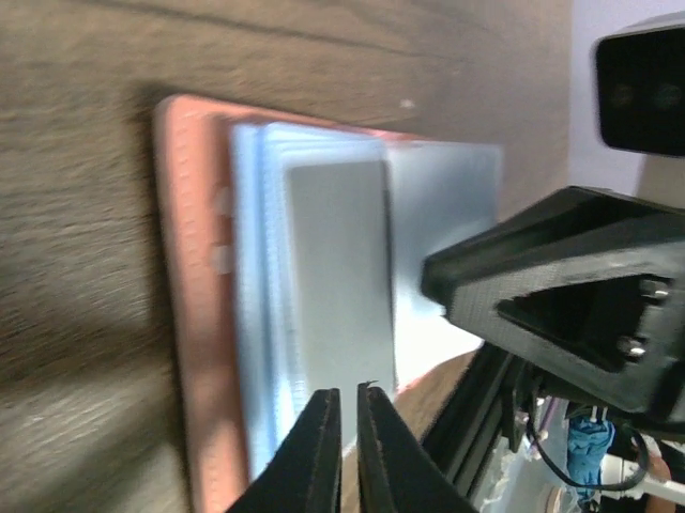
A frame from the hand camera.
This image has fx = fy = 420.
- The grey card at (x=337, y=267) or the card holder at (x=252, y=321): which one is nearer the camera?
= card holder
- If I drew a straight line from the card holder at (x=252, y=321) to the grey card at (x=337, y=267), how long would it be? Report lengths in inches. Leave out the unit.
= 1.3
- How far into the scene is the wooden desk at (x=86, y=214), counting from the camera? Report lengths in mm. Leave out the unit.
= 75
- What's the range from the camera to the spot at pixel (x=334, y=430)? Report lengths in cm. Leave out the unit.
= 7.2
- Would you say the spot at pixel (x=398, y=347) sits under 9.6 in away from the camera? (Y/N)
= Y
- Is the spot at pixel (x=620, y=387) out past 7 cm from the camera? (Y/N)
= Y
